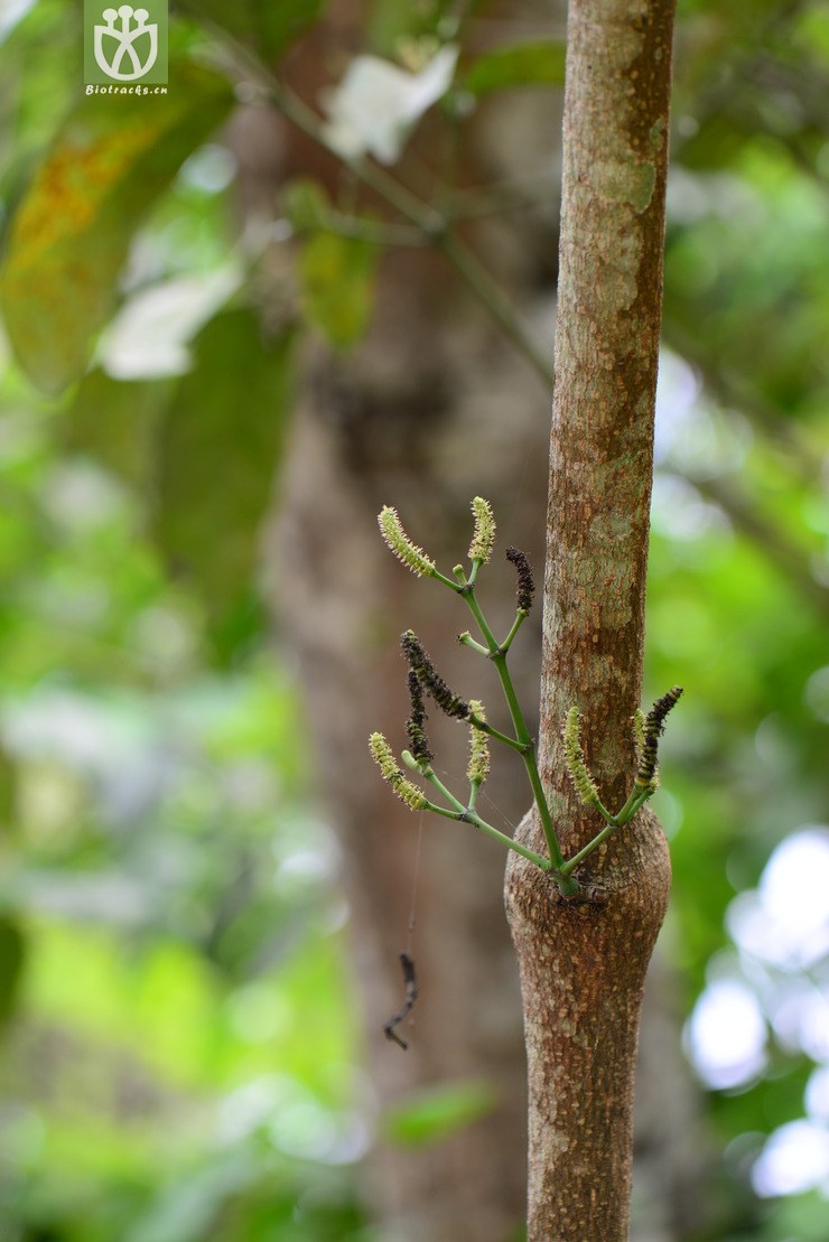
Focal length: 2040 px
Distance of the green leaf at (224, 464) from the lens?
It's 74.4 centimetres away.
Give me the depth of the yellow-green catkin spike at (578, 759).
Approximately 35.5 centimetres.
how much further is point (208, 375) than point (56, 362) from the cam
Just about 11.3 centimetres.
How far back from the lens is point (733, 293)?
95.4 centimetres or so.
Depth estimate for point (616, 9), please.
I'd say 36.6 centimetres.
